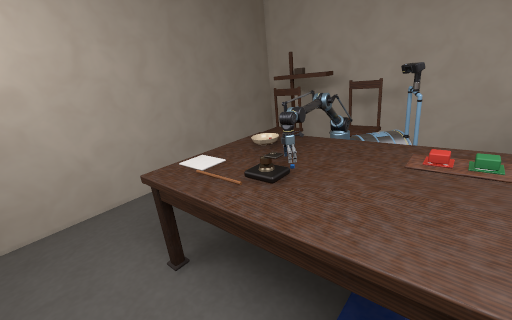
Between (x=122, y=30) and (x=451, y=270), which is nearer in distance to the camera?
(x=451, y=270)

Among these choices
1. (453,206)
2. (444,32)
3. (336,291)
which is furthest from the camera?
(444,32)

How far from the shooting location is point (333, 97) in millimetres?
1791

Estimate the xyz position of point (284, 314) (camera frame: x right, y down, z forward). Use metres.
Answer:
(0.164, 0.891, 1.414)

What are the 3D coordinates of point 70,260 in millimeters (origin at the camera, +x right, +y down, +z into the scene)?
(-1566, 848, 2070)

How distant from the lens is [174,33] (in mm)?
3178

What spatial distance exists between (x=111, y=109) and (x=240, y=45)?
7.609ft

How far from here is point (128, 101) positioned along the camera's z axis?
9.416 ft

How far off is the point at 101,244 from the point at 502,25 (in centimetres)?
462.3

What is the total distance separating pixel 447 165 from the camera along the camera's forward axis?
127.5cm

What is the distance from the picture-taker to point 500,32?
2642 mm

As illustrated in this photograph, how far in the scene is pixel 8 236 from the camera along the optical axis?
88.61 inches

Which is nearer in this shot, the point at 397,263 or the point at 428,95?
the point at 397,263

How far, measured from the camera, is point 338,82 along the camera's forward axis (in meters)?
3.920

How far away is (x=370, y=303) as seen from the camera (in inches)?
54.58

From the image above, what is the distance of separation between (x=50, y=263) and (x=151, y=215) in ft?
2.895

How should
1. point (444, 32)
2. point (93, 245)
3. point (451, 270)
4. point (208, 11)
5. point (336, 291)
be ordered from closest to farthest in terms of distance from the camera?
point (451, 270), point (336, 291), point (93, 245), point (444, 32), point (208, 11)

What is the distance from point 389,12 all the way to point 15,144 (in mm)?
4417

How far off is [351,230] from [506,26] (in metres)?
3.327

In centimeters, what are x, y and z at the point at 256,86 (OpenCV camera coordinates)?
(0.9, -135.0, 450.4)

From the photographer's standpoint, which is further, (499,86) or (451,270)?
(499,86)

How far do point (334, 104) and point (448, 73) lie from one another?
150.6 centimetres

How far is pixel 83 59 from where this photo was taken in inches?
98.01
